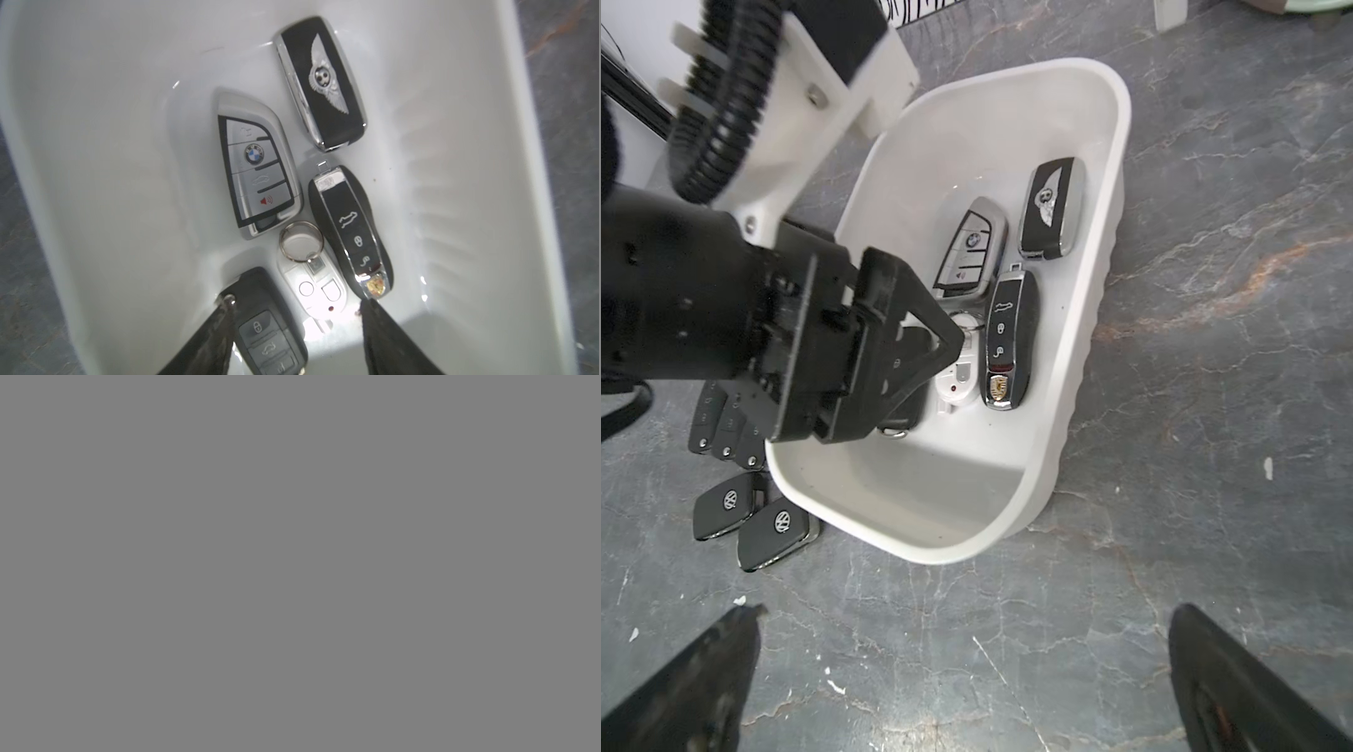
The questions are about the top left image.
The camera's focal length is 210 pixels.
For this frame, decide whether the end effector is aligned with the black car key located at (x=269, y=338) to within 2 centimetres. no
Question for the scene: gripper goes 2 centimetres ahead in its facing direction — is the black car key located at (x=269, y=338) still beyond it? no
